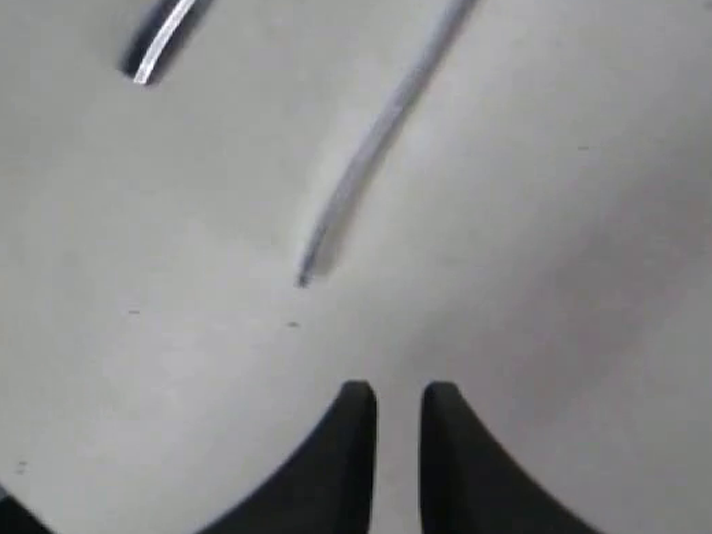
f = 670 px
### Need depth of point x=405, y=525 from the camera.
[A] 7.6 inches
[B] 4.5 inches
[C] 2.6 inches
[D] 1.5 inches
A

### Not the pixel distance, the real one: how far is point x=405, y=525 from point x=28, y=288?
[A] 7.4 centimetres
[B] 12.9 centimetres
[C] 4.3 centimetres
B

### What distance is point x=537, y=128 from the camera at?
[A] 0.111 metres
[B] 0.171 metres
B

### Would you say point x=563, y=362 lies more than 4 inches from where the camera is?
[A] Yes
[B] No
A

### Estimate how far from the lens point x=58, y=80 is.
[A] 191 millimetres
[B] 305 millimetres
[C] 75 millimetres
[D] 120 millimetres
A

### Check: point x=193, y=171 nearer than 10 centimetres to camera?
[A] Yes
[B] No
B

